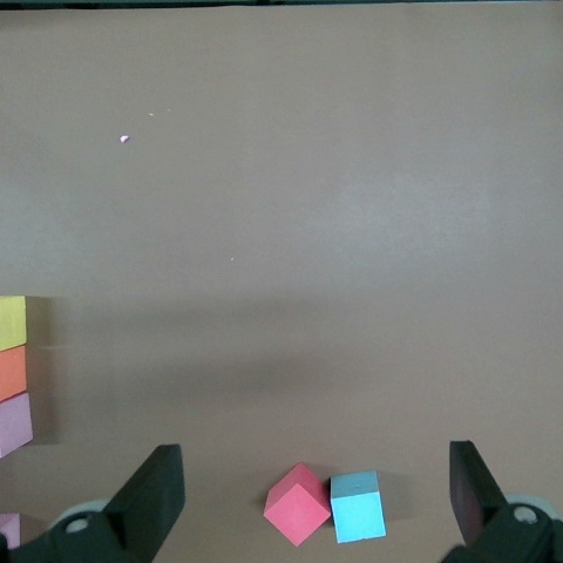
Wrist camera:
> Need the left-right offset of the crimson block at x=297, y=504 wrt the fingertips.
4.8 cm to the left
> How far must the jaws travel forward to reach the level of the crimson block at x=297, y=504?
36.3 cm
